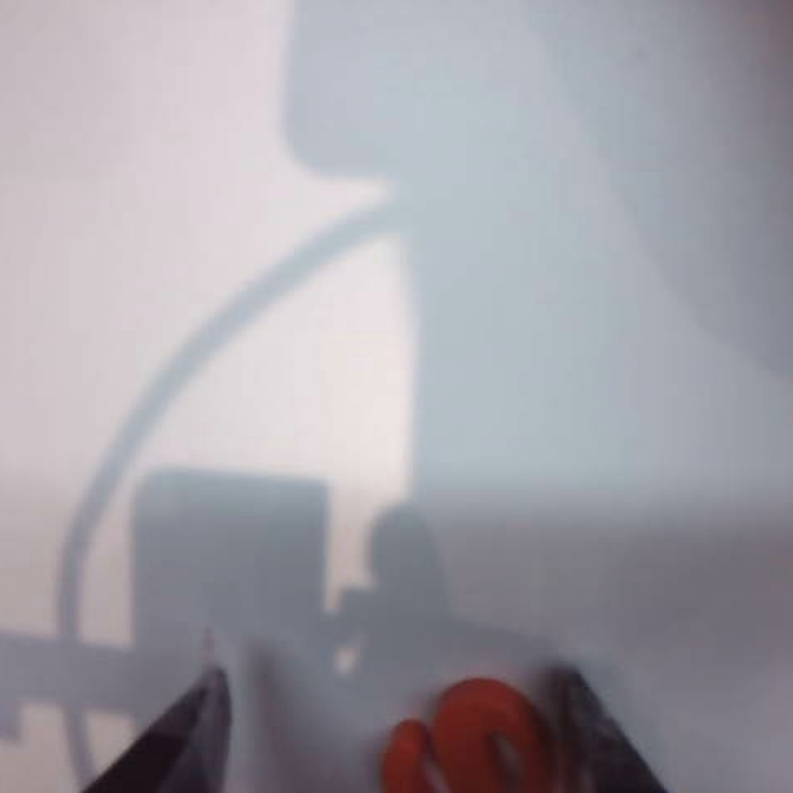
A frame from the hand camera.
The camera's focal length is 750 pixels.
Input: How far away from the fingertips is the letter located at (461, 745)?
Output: 15 millimetres.
